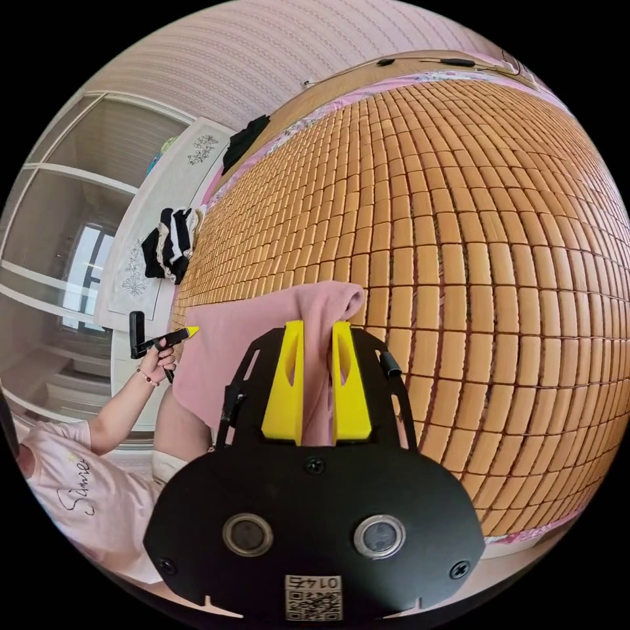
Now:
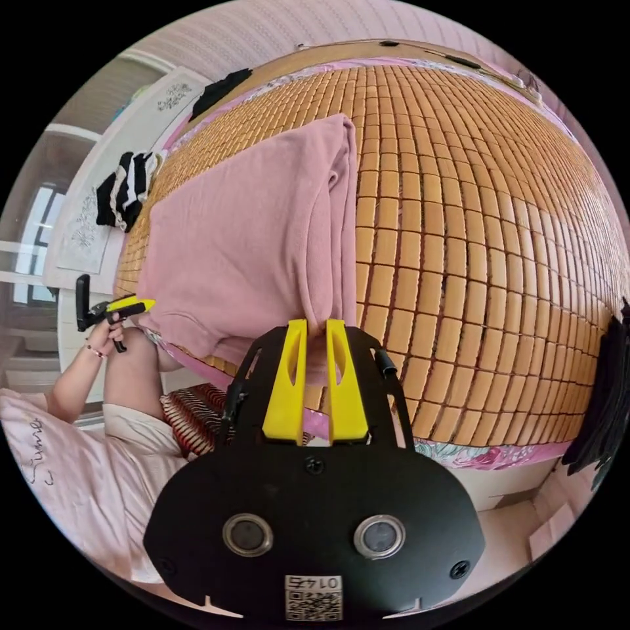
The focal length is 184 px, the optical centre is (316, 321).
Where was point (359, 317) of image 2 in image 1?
hidden
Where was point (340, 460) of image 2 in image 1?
on the gripper
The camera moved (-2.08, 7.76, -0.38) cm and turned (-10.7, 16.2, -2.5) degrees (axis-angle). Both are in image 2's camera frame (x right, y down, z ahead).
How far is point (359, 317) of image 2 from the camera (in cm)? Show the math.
Same point in image 1: hidden, so can't triangulate
Estimated depth ~ 18.0 cm
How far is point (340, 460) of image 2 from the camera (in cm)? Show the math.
Same point in image 1: it moves with the camera, so can't triangulate
Estimated depth ~ 4.5 cm
